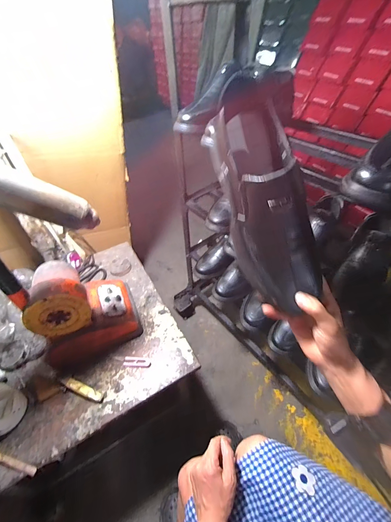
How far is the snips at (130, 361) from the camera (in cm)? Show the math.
Edge pixels: (114, 359), (151, 362)
Physical size across the view ~ 9.4 cm
Size in the image = sqrt((151 - 114)**2 + (362 - 359)**2) = 37 px
Focal length ~ 240 px
Depth = focal length * physical size / size in the image = 240 * 9.4 / 37 = 61.0 cm
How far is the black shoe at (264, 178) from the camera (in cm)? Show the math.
Edge pixels: (234, 74), (293, 316)
Physical size across the view ~ 31.2 cm
Size in the image = sqrt((293 - 234)**2 + (316 - 74)**2) = 249 px
Depth = focal length * physical size / size in the image = 240 * 31.2 / 249 = 30.1 cm
